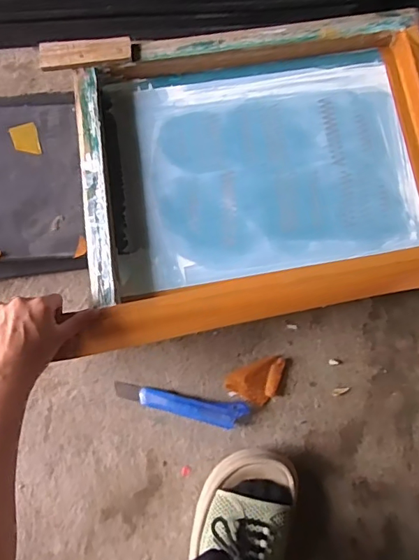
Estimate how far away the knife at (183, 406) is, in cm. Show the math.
Opposite edges: (117, 395), (250, 416)
Real size parallel to the image plane ~ 16.5 cm
Size in pixels = sqrt((250 - 117)**2 + (416 - 395)**2) = 135 px
Focal length ~ 470 px
Depth = focal length * real size / size in pixels = 470 * 16.5 / 135 = 57.4 cm
